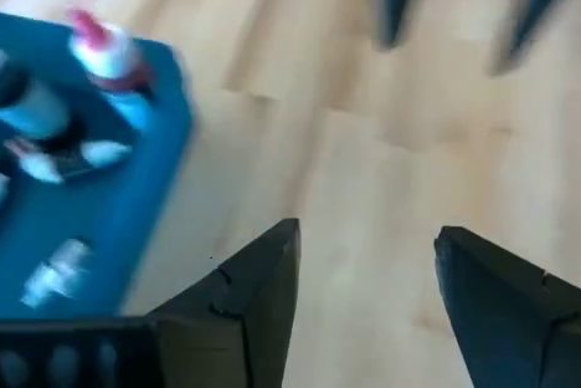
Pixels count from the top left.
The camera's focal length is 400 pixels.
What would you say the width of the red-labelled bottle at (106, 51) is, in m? about 0.032 m
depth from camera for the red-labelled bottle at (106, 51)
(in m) about 0.211 m
